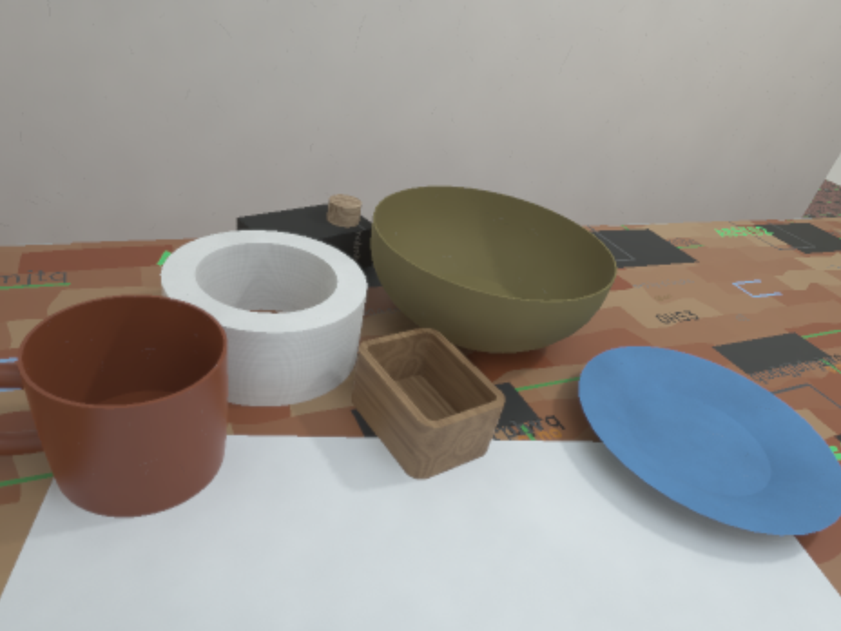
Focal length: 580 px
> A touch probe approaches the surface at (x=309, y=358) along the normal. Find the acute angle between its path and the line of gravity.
90 deg
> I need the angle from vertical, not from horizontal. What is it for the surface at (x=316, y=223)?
90 deg
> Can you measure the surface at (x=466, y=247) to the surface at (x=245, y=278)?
0.18 m
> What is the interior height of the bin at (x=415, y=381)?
0.03 m
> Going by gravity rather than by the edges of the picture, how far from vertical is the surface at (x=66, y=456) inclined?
2 deg
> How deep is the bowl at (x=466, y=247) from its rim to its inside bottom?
0.06 m
